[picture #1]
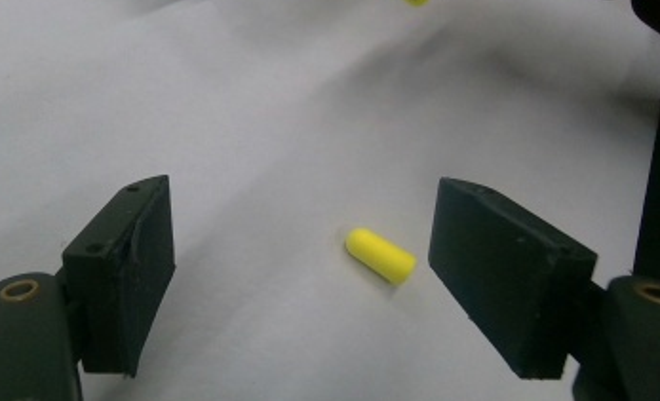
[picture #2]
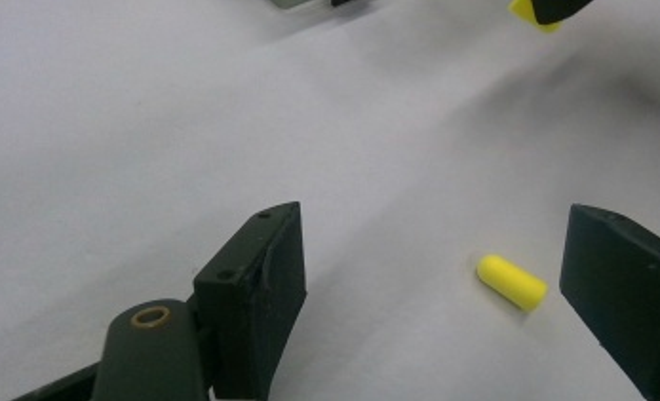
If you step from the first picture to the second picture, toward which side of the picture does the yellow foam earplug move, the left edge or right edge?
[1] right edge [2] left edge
1
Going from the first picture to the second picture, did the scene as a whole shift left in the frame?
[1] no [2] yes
1
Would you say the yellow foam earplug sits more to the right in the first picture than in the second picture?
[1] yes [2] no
2
